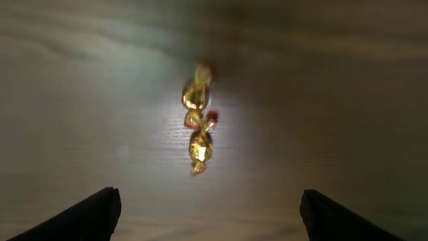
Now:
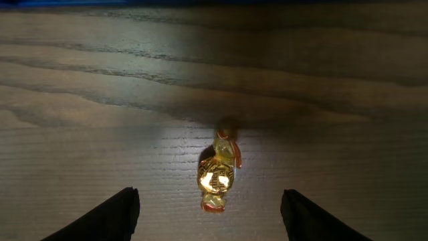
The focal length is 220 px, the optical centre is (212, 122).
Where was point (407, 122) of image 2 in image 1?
[333, 66]
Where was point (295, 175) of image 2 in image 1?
[256, 105]
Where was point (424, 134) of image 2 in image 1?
[345, 76]
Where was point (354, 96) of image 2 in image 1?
[294, 43]
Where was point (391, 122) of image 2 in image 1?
[322, 66]
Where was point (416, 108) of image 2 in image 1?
[338, 55]
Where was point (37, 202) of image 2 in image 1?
[55, 124]
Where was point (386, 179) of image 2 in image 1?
[322, 111]
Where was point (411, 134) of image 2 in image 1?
[336, 76]
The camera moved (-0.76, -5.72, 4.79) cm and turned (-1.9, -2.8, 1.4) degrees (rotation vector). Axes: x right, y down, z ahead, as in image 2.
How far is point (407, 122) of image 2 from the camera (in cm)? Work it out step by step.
In image 1: (333, 66)
Lens distortion: small
With the camera's turn undone = (333, 66) rotated by (1.9, 2.8, -1.4) degrees = (347, 53)
Disparity in y = 53 - 122 = -69 px
Pixels from centre = 53 - 122 = -69 px
Depth = (focal length * move down - pixels from centre * move ahead) / disparity = (220 * (-5.72) - (-69) * 4.79) / (-69) = (-1258.4 - (-330.51)) / (-69) = -927.89 / (-69) = 13.4 cm
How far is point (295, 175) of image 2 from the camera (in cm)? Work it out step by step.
In image 1: (256, 105)
Lens distortion: small
With the camera's turn undone = (256, 105) rotated by (1.9, 2.8, -1.4) degrees = (267, 96)
Disparity in y = 96 - 175 = -79 px
Pixels from centre = 96 - 122 = -26 px
Depth = (focal length * move down - pixels from centre * move ahead) / disparity = (220 * (-5.72) - (-26) * 4.79) / (-79) = (-1258.4 - (-124.54)) / (-79) = -1133.86 / (-79) = 14.4 cm
